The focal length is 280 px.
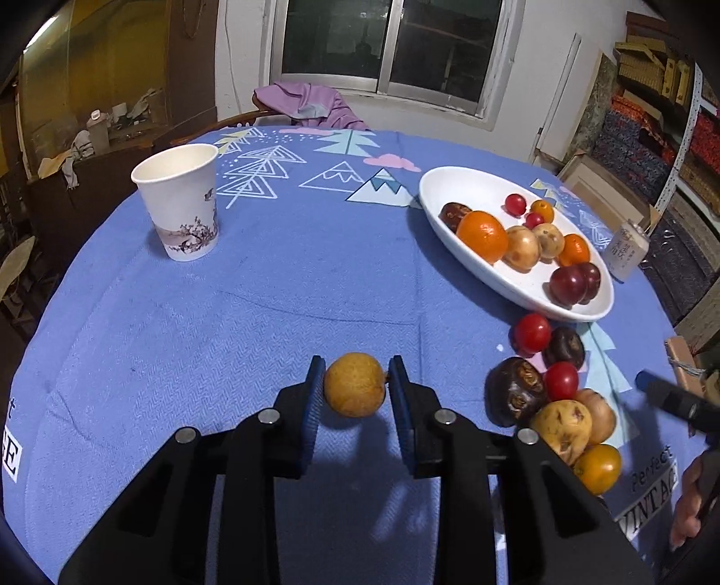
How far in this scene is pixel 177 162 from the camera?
0.595 feet

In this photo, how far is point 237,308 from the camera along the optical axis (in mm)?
180

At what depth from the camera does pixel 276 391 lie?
0.480 feet

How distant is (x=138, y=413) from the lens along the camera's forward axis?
11.6cm

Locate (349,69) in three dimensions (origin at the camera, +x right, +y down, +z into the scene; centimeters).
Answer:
(-2.9, -113.2, 103.4)

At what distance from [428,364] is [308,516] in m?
0.117

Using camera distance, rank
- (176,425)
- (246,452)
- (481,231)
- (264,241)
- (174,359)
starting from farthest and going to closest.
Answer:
(264,241) → (481,231) → (174,359) → (176,425) → (246,452)

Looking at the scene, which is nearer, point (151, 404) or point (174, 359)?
point (151, 404)

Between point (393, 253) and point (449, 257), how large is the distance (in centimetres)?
5.5

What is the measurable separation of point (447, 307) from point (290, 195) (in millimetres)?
206

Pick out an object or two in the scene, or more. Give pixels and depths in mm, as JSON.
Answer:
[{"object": "round tan fruit", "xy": [355, 384], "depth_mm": 108}, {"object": "paper cup", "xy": [179, 207], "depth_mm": 165}, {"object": "white oval plate", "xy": [455, 184], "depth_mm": 314}]

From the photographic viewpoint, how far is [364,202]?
0.962ft

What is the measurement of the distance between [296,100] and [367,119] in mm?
431

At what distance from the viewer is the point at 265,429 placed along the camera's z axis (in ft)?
0.237

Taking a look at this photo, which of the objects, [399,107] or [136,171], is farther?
[399,107]

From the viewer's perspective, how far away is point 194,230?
0.612 feet

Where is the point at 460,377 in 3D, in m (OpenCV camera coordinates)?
(0.069, 0.053, 0.167)

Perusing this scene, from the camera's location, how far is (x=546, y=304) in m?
0.170
